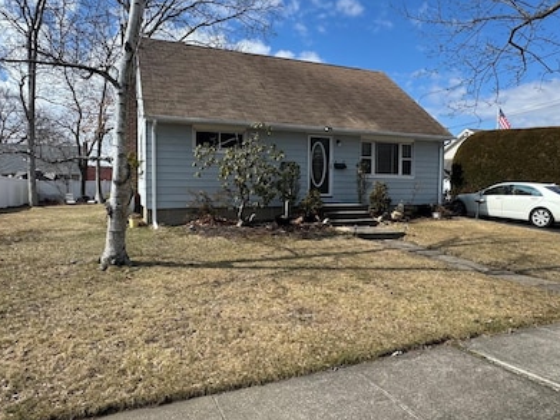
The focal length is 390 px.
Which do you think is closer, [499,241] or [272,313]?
[272,313]

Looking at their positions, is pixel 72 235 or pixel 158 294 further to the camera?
pixel 72 235

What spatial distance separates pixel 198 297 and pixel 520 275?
5567mm

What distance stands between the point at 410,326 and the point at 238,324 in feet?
6.16

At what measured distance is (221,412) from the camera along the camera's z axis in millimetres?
2727

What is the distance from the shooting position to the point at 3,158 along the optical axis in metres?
42.8

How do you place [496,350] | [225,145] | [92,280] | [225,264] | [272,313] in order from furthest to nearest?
1. [225,145]
2. [225,264]
3. [92,280]
4. [272,313]
5. [496,350]

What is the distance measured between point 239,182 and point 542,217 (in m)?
10.4

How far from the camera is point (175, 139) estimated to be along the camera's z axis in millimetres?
10382

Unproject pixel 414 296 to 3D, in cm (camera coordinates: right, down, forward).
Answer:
(181, 117, 553)

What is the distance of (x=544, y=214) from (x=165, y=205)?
1215 centimetres

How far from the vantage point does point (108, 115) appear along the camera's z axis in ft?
86.9

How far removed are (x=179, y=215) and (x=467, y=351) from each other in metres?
8.21

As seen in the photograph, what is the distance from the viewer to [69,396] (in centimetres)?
278

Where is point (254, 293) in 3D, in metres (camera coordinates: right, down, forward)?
(-0.38, 1.13, 5.38)

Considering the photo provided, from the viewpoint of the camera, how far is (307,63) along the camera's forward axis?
1583 centimetres

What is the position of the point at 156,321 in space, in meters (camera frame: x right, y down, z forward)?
(-1.37, 1.22, 4.24)

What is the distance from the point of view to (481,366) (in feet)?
11.7

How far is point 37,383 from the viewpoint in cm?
293

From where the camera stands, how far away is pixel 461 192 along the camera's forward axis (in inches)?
762

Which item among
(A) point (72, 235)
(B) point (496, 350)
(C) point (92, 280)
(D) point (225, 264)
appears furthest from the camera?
(A) point (72, 235)

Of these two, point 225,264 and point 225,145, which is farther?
point 225,145

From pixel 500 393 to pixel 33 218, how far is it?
586 inches
